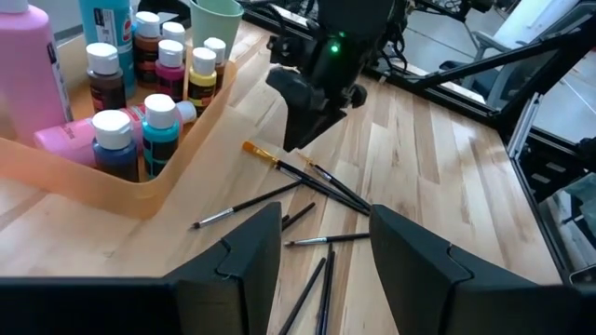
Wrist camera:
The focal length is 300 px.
> Any idea how far the point at (244, 309) is from the point at (445, 36)? Use mm. A rough figure will do.
4950
> For the point at (300, 119) and the orange tray near (111, 181), how much farther from the camera is the first? Use mm. A rough figure will do.
105
> Compute the depth of the point at (244, 309) in camera coordinates. Use mm. A rough figure will do.
61
